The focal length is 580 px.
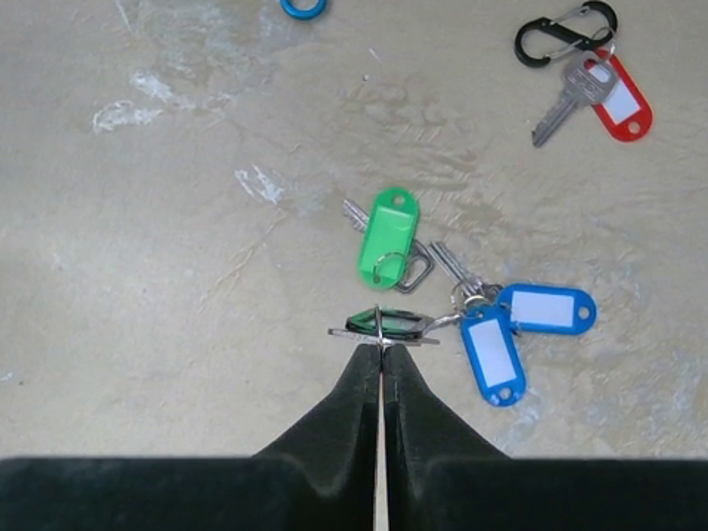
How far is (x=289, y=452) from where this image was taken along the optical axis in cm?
8.0

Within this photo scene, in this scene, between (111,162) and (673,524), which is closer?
(673,524)

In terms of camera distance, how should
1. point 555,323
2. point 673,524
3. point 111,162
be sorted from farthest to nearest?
point 111,162
point 555,323
point 673,524

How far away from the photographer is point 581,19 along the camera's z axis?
0.282 meters

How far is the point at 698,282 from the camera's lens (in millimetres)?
270

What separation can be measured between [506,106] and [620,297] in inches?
4.21

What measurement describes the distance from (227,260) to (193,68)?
0.311 feet

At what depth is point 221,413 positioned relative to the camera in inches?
10.79

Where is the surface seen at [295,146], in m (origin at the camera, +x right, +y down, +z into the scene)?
(-0.028, -0.057, 0.283)

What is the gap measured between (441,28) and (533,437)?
7.96 inches

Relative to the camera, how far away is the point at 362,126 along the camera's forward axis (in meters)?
0.283

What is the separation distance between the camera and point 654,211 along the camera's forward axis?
27.4 centimetres

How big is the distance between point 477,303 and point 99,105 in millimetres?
205

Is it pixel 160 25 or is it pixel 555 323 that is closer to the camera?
pixel 555 323

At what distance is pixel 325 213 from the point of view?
280mm

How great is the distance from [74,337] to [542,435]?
227 millimetres

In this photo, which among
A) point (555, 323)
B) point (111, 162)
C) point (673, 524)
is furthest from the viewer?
point (111, 162)

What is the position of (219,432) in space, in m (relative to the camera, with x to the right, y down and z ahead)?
(-0.064, 0.079, 0.273)

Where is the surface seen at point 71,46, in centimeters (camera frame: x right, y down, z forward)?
(-13.7, -10.6, 29.2)

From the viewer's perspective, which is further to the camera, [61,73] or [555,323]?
[61,73]

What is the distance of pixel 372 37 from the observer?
286mm

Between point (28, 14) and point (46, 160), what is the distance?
73 millimetres

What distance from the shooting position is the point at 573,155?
0.278m
